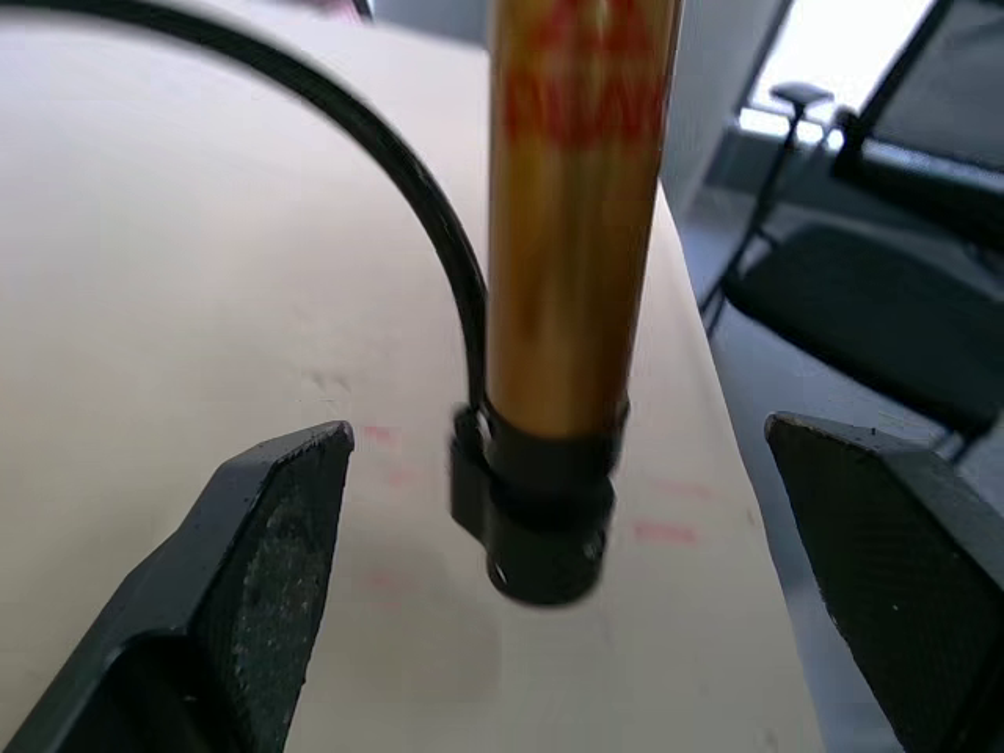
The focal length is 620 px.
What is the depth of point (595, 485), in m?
0.098
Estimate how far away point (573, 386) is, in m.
0.086
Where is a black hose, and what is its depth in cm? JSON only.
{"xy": [413, 179], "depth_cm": 11.1}
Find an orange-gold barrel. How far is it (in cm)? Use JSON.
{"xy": [581, 66], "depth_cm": 7.1}
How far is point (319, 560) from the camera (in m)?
0.086
